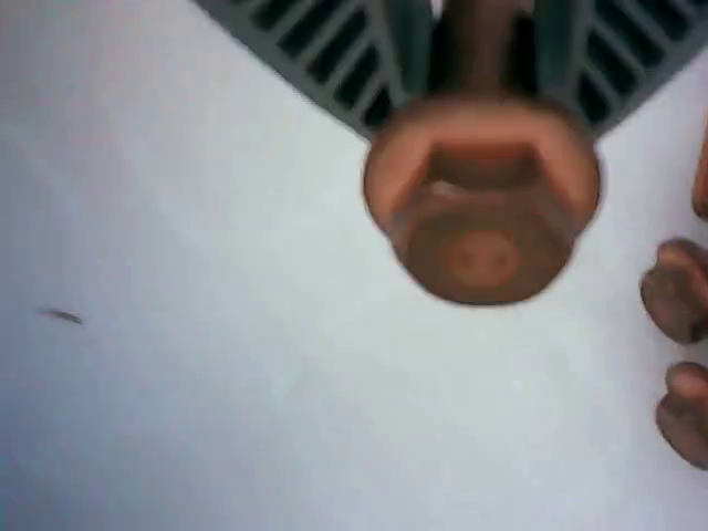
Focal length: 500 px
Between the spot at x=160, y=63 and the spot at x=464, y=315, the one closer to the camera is the spot at x=160, y=63.
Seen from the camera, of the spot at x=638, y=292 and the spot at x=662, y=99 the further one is the spot at x=638, y=292.
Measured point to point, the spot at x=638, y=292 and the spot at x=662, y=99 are 3.3in apart.
